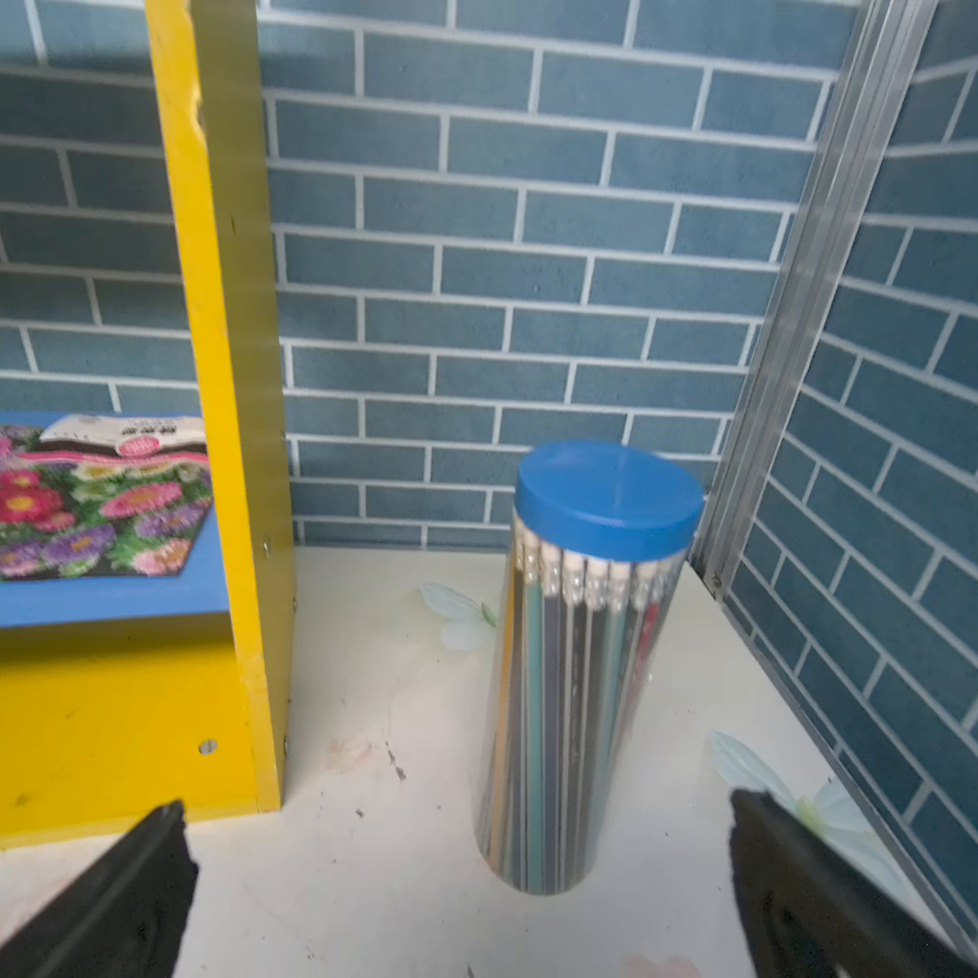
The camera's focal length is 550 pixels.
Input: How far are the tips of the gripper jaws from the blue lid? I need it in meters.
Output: 0.125 m.
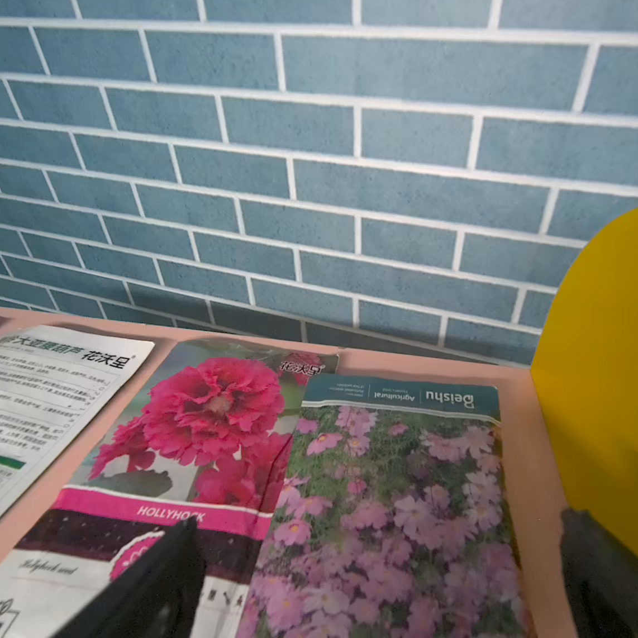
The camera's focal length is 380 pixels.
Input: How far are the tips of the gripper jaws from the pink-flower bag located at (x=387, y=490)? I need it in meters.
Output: 0.098 m.
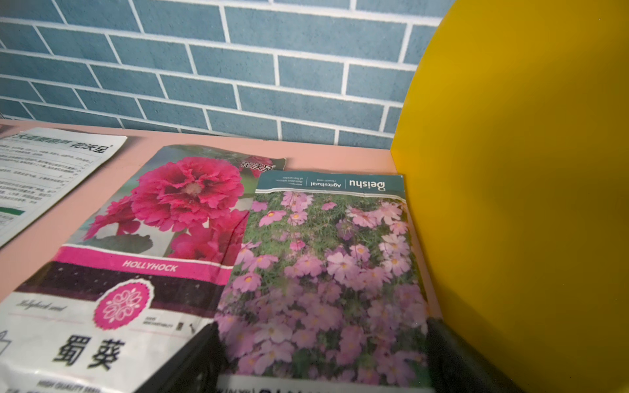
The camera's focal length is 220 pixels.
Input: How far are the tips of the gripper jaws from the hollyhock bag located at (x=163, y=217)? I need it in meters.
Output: 0.123 m.
